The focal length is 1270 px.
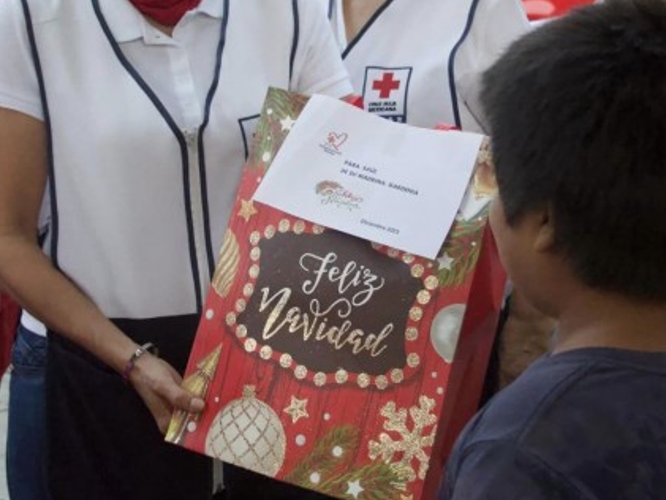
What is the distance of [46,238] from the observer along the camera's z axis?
190 cm

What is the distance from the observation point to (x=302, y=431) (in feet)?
5.28

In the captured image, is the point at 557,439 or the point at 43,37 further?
the point at 43,37

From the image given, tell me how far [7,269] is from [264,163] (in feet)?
1.34

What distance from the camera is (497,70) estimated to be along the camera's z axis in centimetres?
132

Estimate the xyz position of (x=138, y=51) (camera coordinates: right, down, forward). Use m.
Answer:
(-0.28, -0.29, 1.84)

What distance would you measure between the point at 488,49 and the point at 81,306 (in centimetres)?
92

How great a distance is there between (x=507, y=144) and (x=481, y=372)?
1.71 ft

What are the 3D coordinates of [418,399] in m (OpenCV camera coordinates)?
(0.11, 0.19, 1.59)

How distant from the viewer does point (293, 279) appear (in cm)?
163

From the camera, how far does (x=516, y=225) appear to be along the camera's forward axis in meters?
1.29

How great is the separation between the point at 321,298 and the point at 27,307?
45 centimetres

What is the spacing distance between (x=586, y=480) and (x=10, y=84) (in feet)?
3.31

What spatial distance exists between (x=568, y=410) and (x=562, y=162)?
236 mm

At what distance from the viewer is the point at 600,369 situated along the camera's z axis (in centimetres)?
122

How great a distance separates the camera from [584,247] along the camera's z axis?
4.06 ft

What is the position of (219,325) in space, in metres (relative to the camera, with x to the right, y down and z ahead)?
(-0.15, 0.10, 1.65)

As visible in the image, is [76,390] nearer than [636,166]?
No

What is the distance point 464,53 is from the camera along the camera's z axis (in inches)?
89.3

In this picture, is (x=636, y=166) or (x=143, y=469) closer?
(x=636, y=166)

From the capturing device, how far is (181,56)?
6.05 ft
